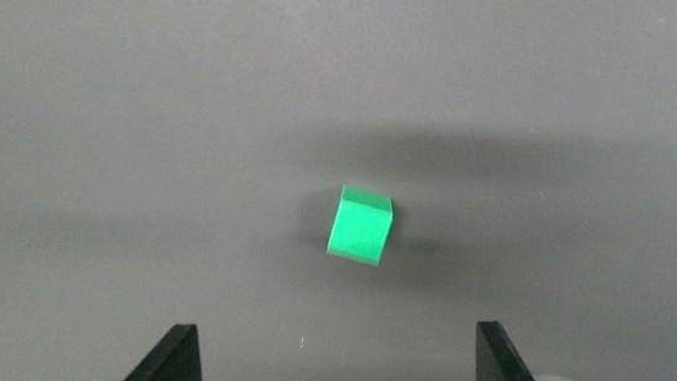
Question: How wide is the green cube, so I know how far to open the claw (inches)? Answer in a sentence.
Answer: Measured across, the green cube comes to 1.4 inches.

Question: How far away from the viewer does the green cube sit (inches)? Answer in a sentence.
Answer: From the viewpoint of this photo, the green cube is 11.7 inches away.

